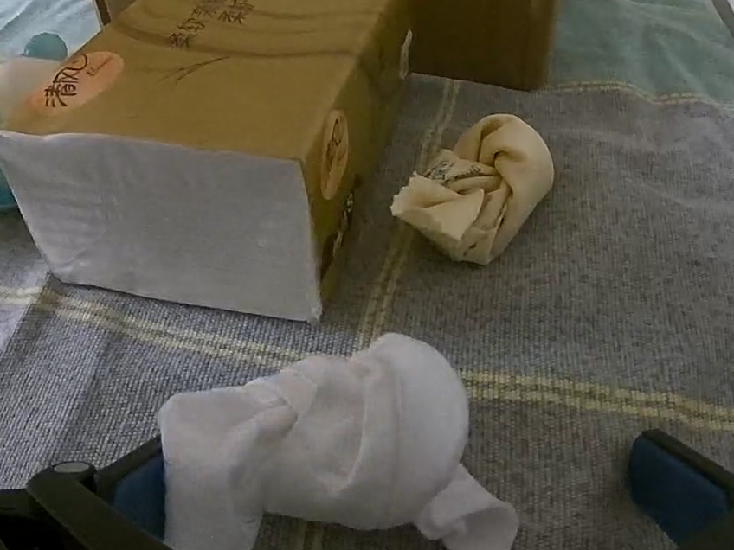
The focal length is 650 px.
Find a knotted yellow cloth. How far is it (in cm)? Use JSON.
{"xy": [482, 188], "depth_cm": 18.9}
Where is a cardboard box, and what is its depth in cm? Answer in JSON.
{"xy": [194, 156], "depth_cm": 14.1}
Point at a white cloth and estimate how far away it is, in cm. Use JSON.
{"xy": [357, 441], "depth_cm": 12.1}
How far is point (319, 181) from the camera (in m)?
0.151
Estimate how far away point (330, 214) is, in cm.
16.4
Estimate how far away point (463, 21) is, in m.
0.244
